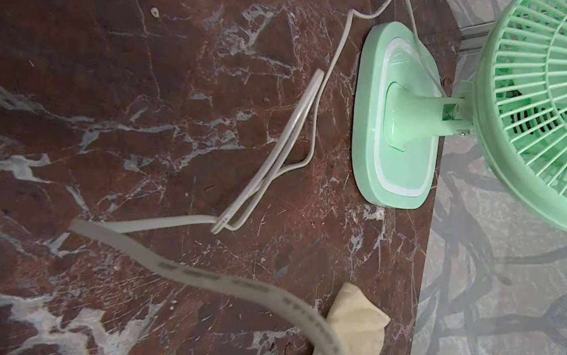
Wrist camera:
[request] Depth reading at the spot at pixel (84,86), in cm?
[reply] 19.6
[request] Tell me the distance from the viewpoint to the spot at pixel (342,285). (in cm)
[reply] 35.0
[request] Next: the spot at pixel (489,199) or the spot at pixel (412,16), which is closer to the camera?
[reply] spot at pixel (412,16)
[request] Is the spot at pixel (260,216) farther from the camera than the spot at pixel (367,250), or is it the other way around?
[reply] spot at pixel (367,250)
